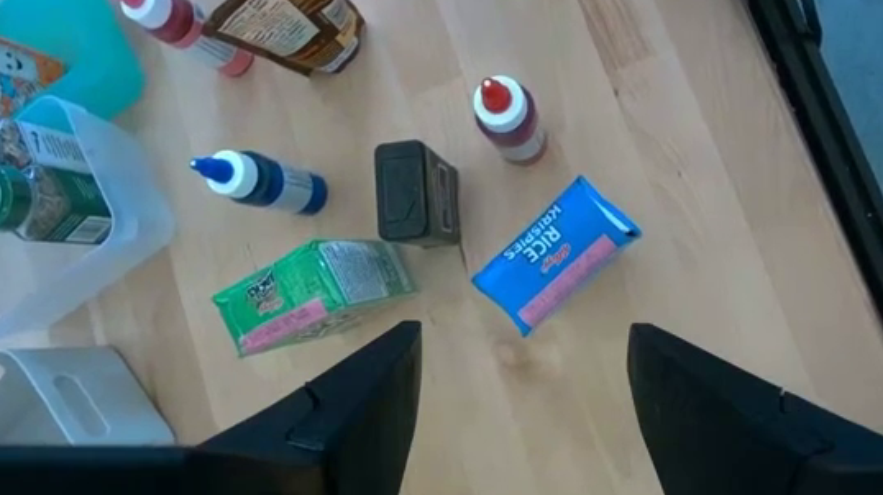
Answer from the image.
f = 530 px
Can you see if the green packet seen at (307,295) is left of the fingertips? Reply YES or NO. YES
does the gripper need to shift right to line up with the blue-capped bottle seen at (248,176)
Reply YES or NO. NO
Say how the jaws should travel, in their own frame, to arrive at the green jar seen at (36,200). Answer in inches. Left by 12.0 inches, down by 1.3 inches, forward by 9.7 inches
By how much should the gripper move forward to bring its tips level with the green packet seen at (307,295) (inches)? 6.0 inches
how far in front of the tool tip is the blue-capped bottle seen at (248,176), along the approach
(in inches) 8.8 inches
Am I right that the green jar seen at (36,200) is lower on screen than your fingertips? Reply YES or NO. NO
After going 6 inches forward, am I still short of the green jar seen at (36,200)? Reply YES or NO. YES
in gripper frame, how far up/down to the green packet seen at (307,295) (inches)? Down by 2.3 inches
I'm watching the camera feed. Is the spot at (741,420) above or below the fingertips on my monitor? Below
